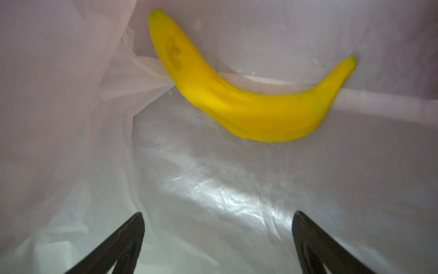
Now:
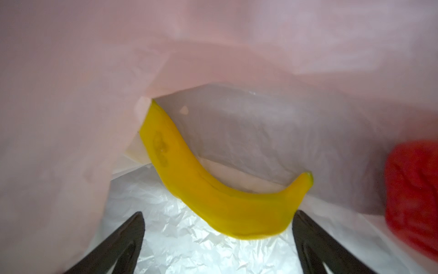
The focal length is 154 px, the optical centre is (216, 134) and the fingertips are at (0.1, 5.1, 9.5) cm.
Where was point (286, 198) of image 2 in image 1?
[318, 90]
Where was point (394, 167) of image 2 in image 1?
out of view
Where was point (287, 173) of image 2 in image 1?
[321, 69]
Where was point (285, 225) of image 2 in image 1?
[316, 121]
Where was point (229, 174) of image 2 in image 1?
[250, 84]
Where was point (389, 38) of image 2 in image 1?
out of view
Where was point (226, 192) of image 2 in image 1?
[245, 94]
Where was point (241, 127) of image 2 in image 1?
[261, 25]
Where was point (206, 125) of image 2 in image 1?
[221, 34]
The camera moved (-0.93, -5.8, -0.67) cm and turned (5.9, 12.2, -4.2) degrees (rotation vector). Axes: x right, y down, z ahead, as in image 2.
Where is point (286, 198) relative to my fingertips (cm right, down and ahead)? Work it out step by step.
Same point in image 1: (318, 90)
Lens distortion: small, but non-square pixels can throw off triangulation
Estimated depth ≈ 12.5 cm
Right of the camera ≈ 5.7 cm
Down from the camera ≈ 4.9 cm
Offset = (right, down, depth) - fingertips = (5.7, 4.9, 12.5) - (0.1, 5.1, 9.5) = (5.6, -0.2, 3.0) cm
Would closing now pinch that exact spot? no
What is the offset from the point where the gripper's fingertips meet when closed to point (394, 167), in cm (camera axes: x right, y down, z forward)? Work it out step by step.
Same point in image 1: out of view, so can't triangulate
Estimated depth ≈ 11.2 cm
Right of the camera = (x - centre x) · depth / focal length = (394 - 216) · 11.2 / 154 = 12.9 cm
Down from the camera = (y - centre y) · depth / focal length = (167 - 134) · 11.2 / 154 = 2.4 cm
Offset = (right, down, depth) - fingertips = (12.9, 2.4, 11.2) - (0.1, 5.1, 9.5) = (12.8, -2.7, 1.7) cm
Would closing now pinch that exact spot? no
